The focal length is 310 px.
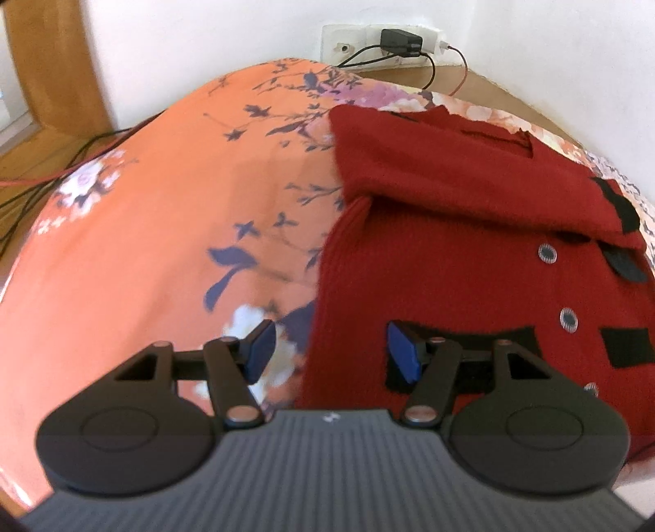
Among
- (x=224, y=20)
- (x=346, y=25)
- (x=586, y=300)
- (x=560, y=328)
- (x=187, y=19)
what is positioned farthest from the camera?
(x=346, y=25)

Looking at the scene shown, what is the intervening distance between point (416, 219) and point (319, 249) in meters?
0.082

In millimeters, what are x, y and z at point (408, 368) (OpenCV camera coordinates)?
(28, 41, 101)

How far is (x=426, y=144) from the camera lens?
28.0cm

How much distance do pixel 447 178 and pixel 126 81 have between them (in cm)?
38.8

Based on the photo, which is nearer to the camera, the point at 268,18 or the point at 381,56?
the point at 268,18

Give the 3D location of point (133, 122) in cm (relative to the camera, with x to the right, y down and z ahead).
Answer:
(-26.4, -17.3, 31.5)

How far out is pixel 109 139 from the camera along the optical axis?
294 mm

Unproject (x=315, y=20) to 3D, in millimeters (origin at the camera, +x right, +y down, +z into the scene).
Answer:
(-25, -351, 361)

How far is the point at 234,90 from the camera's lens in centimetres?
33.6

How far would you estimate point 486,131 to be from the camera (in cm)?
36.3

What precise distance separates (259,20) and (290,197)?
28.2cm

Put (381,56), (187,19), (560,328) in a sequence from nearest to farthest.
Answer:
(560,328) < (187,19) < (381,56)

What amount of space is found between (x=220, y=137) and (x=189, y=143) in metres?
0.036

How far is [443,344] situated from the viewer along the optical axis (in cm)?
9.5

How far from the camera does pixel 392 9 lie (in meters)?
0.406

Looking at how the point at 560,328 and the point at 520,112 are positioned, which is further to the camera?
the point at 520,112

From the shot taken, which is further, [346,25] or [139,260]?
[346,25]

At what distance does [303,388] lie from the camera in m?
0.153

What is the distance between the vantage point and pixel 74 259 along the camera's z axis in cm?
20.4

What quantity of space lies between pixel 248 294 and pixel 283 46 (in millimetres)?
377

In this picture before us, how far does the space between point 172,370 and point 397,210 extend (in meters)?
0.208

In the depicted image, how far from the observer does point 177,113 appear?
0.308 metres
